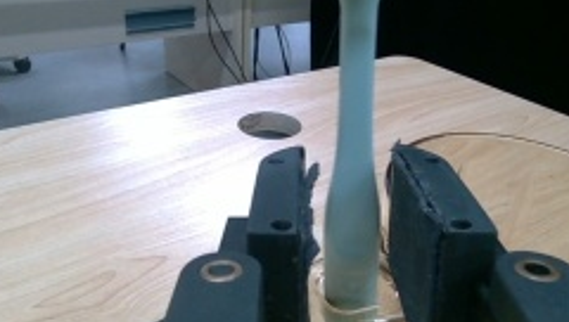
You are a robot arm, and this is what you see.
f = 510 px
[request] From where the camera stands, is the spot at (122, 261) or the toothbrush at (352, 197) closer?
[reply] the toothbrush at (352, 197)
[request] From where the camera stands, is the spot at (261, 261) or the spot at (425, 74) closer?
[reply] the spot at (261, 261)
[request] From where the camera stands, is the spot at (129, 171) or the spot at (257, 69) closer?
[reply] the spot at (129, 171)
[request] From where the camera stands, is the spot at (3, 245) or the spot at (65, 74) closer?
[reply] the spot at (3, 245)
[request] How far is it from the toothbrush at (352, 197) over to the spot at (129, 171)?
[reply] 26.0 cm
